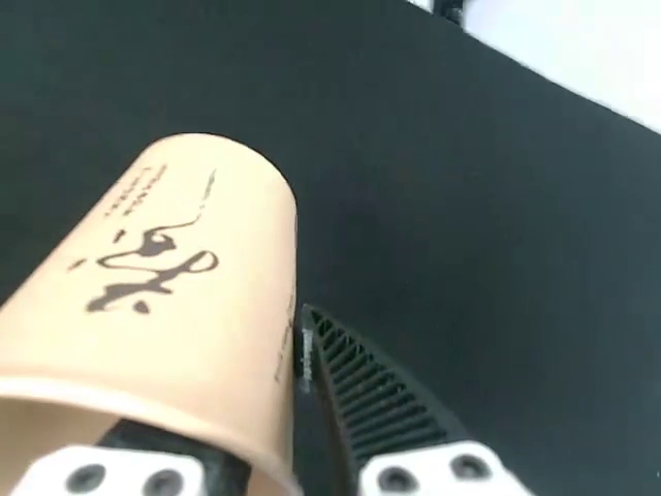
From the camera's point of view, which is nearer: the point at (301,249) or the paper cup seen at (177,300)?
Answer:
paper cup seen at (177,300)
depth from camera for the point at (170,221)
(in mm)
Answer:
120
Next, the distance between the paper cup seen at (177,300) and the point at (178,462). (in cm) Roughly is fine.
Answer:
4
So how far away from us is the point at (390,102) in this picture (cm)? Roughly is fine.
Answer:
36
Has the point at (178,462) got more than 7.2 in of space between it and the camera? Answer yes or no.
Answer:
No.
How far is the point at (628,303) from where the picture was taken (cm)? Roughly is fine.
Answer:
41
